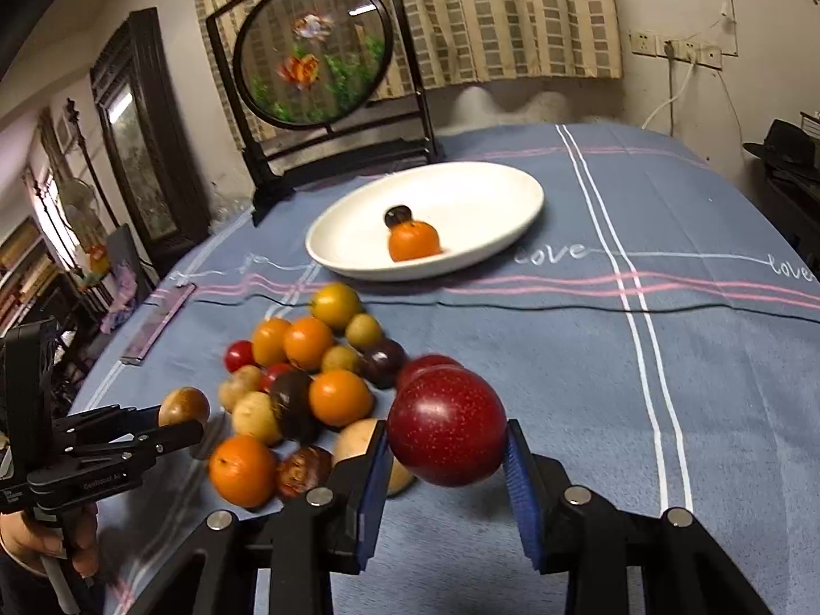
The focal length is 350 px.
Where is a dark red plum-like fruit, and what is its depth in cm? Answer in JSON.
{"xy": [447, 425], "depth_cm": 9.7}
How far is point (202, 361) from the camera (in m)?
0.291
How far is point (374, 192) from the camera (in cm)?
42.8
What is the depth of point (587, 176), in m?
0.380
